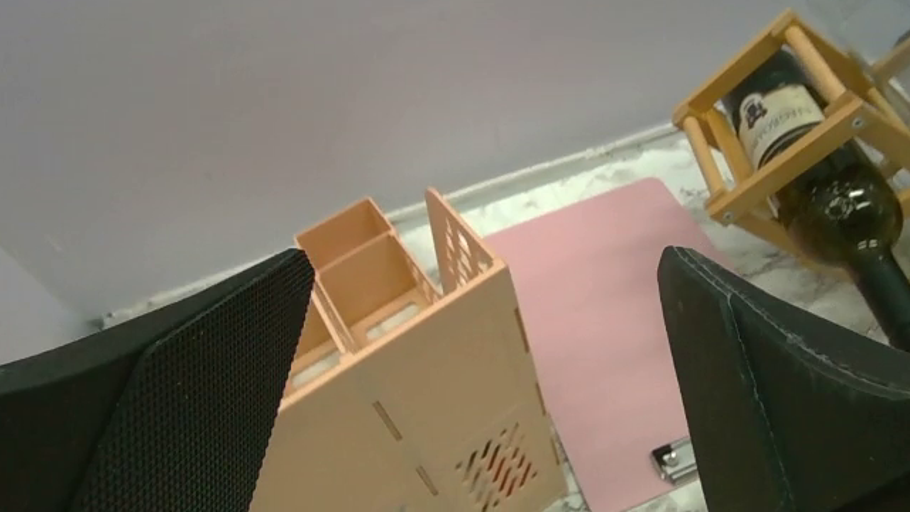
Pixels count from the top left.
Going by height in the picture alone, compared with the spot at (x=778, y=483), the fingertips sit higher.
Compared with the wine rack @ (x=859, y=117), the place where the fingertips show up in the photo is lower.
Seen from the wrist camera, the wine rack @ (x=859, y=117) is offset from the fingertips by 0.228 metres right.
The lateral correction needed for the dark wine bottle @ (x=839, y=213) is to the right.
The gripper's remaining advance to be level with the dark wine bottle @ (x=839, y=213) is 0.164 metres.
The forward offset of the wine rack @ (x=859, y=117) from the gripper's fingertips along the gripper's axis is 0.198 metres.
